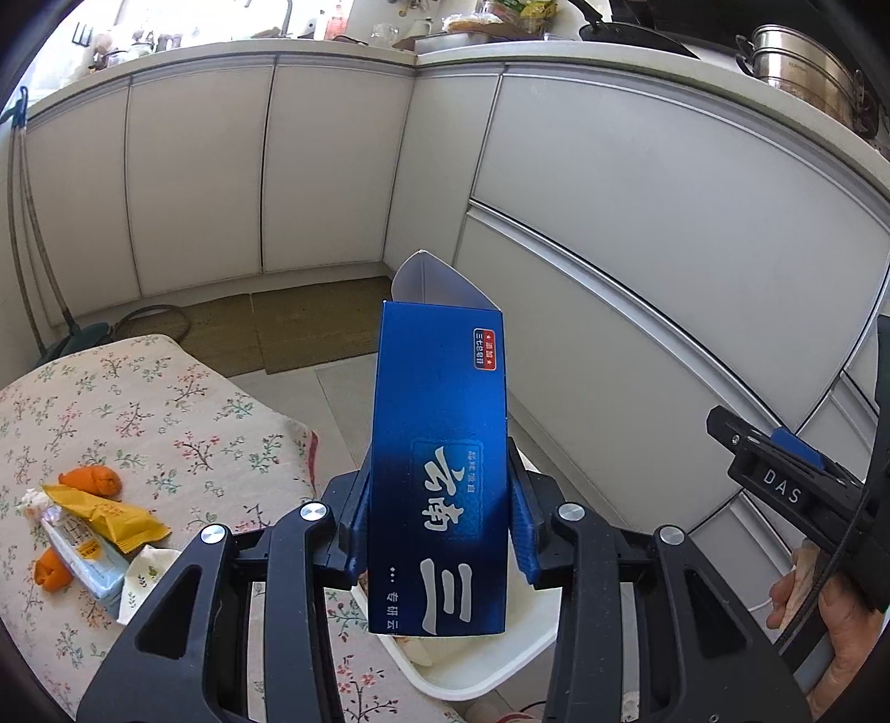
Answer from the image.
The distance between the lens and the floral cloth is 27.0 cm.
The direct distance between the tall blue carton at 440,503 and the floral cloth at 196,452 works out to 31.2 cm.
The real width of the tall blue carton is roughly 3.8 cm.
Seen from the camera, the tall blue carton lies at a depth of 8.9 cm.
